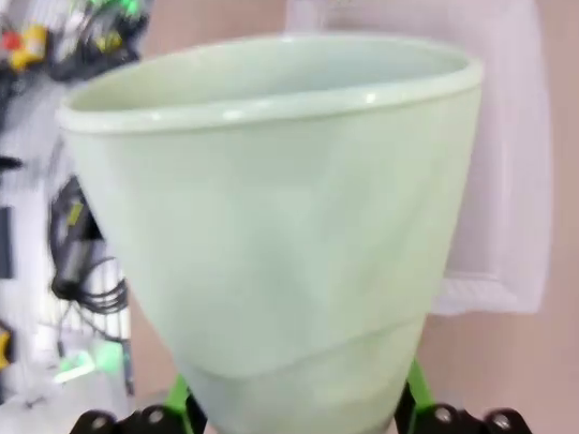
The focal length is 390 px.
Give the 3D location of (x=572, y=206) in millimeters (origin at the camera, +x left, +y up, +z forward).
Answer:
(-270, 15, 305)

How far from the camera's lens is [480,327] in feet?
1.057

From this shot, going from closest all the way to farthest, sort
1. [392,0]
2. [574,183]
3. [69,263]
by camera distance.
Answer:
[574,183]
[392,0]
[69,263]

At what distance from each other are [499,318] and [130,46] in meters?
0.656

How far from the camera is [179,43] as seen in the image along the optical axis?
16.13 inches

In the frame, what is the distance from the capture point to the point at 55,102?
24.87 inches

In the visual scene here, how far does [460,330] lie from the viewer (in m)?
0.327

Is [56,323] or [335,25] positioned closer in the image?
[335,25]

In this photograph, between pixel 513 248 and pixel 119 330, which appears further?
pixel 119 330

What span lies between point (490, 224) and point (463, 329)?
10.0 cm

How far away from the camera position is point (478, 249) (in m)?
0.326

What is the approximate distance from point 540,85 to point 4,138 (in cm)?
92.8

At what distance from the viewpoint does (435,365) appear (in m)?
0.331

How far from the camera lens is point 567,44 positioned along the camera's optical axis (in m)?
0.309

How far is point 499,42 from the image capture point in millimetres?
328

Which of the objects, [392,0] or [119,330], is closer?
[392,0]

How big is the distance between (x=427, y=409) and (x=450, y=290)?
0.262 metres

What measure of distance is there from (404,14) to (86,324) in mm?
651

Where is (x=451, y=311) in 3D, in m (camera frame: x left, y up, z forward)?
(-0.149, -0.085, 0.330)

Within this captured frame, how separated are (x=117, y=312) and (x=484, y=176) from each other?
1.828ft

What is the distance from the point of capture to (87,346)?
0.578 m

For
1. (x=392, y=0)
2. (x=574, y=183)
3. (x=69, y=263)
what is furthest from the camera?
(x=69, y=263)

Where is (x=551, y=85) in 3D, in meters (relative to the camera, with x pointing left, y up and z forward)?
(-0.261, 0.137, 0.314)
